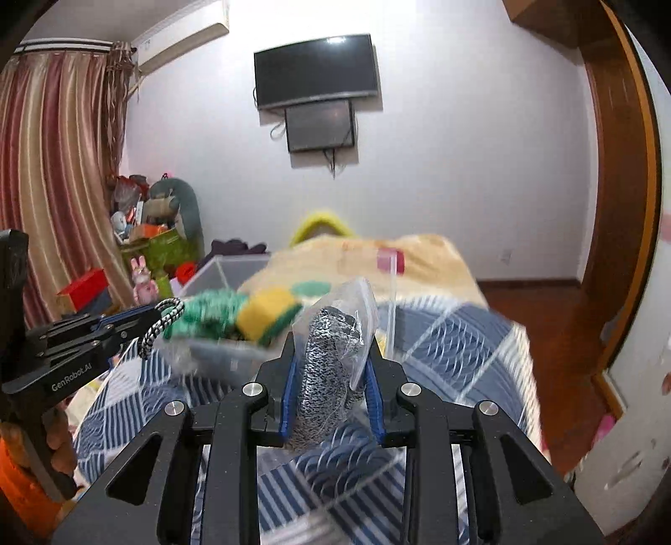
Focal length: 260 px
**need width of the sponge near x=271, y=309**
36 mm

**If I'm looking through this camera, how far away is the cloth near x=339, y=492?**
150 mm

